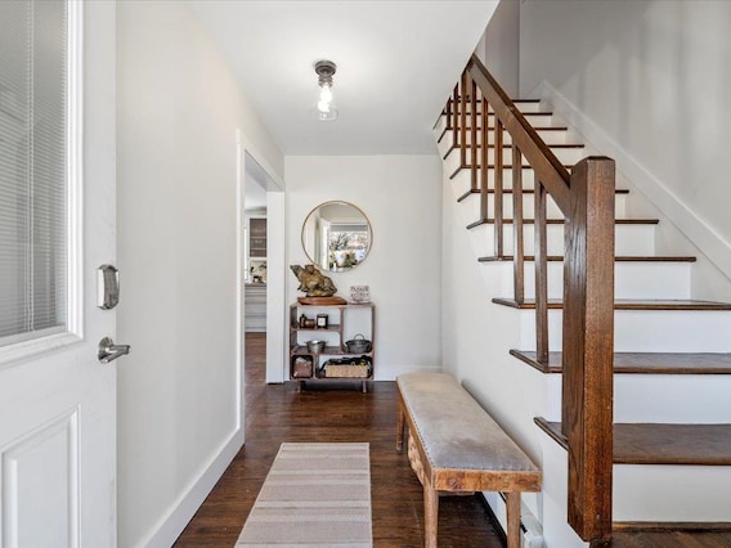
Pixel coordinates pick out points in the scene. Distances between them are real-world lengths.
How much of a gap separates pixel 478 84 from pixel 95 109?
6.13 feet

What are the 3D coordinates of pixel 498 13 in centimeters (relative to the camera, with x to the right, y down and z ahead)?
(145, -284, 403)

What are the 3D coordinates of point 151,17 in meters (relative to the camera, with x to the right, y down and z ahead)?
(-0.77, -0.92, 1.31)

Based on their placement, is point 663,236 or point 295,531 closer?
point 295,531

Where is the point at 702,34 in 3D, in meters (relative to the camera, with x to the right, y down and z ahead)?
(1.58, -1.13, 1.76)

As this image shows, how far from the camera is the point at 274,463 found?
6.88 feet

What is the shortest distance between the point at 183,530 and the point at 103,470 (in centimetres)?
91

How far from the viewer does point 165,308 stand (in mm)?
1421

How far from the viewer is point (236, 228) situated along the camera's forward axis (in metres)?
2.25

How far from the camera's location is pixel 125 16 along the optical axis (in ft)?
3.87

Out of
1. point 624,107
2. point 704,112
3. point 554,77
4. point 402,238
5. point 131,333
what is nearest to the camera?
point 131,333

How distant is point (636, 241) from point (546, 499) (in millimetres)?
1478

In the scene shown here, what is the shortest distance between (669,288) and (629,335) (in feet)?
1.59

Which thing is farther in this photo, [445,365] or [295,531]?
[445,365]

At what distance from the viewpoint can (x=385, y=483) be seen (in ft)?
6.29

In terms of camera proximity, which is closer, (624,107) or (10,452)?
(10,452)

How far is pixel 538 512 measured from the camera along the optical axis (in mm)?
1362

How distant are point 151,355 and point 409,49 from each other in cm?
188

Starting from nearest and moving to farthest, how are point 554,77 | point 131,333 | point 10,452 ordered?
1. point 10,452
2. point 131,333
3. point 554,77

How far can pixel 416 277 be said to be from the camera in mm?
3789

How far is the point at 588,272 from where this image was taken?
94 cm

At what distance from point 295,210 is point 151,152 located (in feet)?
8.10

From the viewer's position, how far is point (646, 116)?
2093 millimetres
